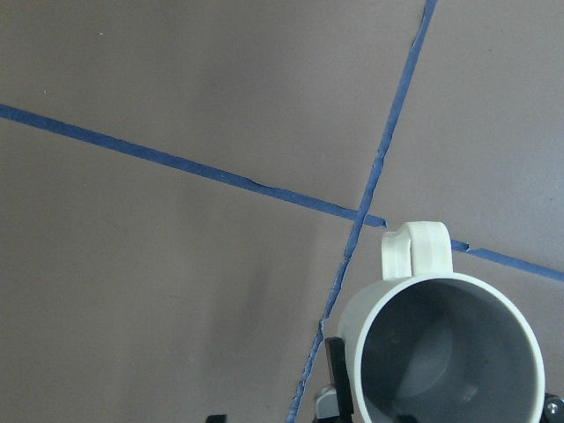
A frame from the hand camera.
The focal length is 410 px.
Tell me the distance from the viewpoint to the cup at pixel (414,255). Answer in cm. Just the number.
18.4
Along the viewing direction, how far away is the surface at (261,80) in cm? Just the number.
34.6
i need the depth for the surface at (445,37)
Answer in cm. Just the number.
37.3
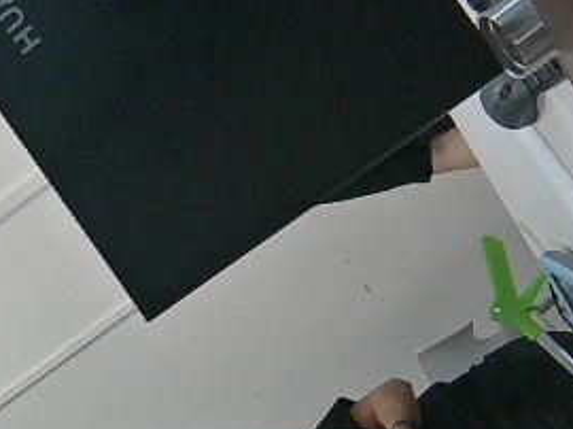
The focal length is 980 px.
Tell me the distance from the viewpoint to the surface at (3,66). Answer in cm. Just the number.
72.2
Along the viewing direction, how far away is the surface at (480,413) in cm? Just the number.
200.0
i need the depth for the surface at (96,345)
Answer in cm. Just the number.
268.4
